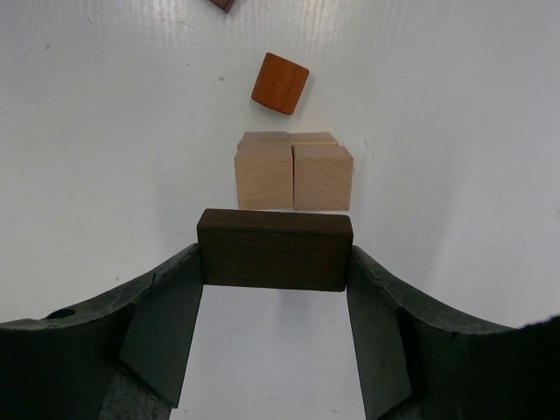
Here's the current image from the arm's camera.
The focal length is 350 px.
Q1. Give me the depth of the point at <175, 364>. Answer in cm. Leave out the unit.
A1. 11.1

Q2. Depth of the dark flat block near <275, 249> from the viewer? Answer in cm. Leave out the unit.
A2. 13.5

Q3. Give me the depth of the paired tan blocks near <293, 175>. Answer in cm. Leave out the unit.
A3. 17.9

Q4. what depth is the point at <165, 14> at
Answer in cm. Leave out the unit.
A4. 21.3

